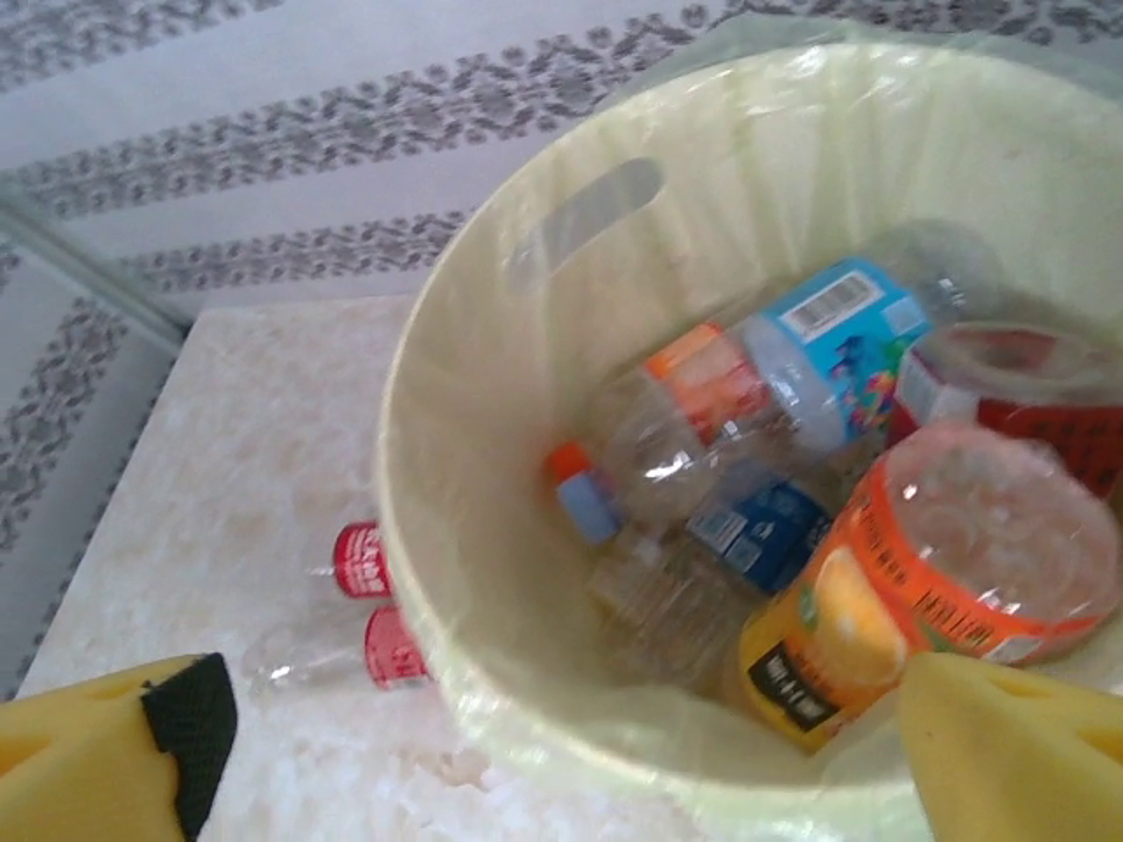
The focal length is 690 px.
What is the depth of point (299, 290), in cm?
77.3
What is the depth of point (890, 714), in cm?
16.4
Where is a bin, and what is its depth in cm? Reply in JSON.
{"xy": [723, 183], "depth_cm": 31.8}
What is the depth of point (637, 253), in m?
0.342
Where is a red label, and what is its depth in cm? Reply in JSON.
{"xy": [360, 560], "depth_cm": 52.5}
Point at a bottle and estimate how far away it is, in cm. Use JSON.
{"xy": [790, 378], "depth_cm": 29.3}
